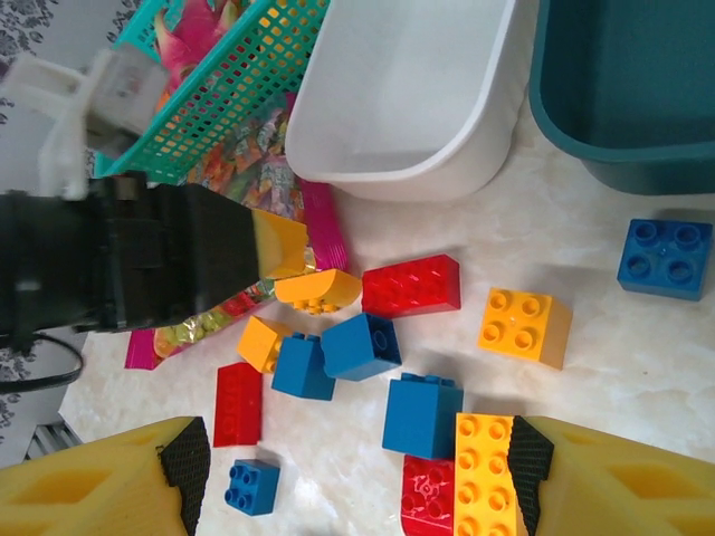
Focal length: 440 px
Prompt: Wedging a spacer between the yellow brick @ (525, 324) and the blue lego @ (664, 261), should it be placed just right or left of the blue lego @ (664, 261) in the image?
Response: left

Prompt: For someone facing the camera, would it be right to tell them the yellow brick @ (525, 324) is on their right compared to the blue lego @ (664, 261)?
Response: yes

